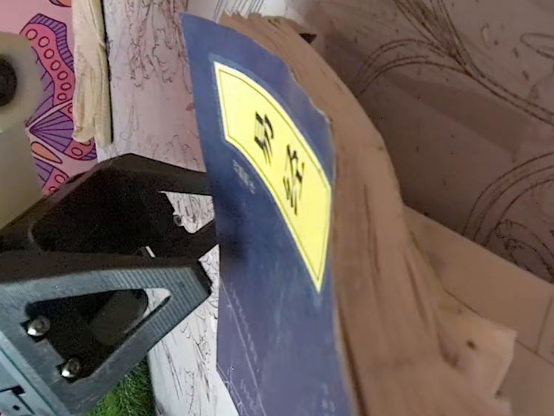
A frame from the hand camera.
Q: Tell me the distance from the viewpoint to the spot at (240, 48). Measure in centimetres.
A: About 16.8 cm from the camera.
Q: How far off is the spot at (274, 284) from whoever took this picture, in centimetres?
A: It's roughly 17.5 cm from the lens.
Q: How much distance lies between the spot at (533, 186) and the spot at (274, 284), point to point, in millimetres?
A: I'd say 91 mm.
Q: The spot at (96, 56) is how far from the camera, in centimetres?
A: About 59.6 cm from the camera.
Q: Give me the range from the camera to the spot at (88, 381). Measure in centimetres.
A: About 22.9 cm from the camera.
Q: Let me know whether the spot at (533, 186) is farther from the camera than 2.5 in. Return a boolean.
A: True
